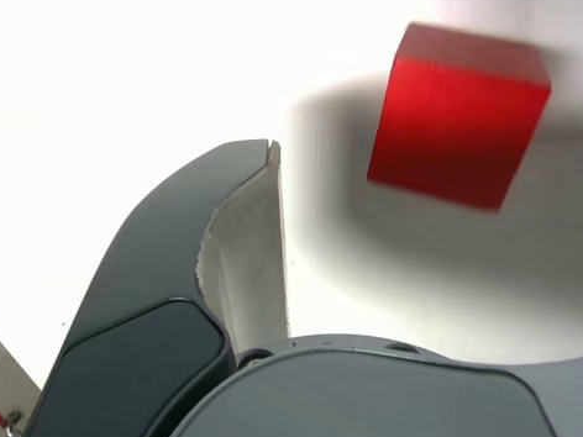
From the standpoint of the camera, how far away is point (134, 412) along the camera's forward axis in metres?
0.061

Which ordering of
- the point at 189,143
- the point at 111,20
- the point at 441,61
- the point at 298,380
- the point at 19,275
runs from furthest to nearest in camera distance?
the point at 19,275 → the point at 189,143 → the point at 111,20 → the point at 441,61 → the point at 298,380

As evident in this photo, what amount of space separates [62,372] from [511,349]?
0.209 m

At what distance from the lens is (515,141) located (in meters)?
0.130

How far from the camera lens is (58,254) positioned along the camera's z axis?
0.936 ft

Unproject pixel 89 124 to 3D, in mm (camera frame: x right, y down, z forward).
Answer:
(-95, -44, 220)

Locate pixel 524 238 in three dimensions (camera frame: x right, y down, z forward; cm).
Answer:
(9.0, 0.8, 19.0)

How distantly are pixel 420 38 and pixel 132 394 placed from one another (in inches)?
4.92

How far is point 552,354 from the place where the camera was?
21.9cm

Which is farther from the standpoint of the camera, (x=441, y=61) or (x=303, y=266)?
(x=303, y=266)

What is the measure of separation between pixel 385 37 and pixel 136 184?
0.138 meters

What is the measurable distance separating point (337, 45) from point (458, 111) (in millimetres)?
57

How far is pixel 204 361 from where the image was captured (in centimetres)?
6.6

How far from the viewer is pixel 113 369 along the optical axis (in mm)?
66

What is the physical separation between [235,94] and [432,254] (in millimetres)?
106

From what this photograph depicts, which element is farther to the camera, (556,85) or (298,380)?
(556,85)

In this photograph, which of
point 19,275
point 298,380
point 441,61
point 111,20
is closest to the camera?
point 298,380

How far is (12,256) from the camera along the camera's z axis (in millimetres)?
300

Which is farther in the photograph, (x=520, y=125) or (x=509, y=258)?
(x=509, y=258)

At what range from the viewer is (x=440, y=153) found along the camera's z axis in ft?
0.452

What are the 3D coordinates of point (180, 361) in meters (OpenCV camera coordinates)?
(-0.015, 0.019, 0.067)

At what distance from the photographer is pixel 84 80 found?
0.206 m
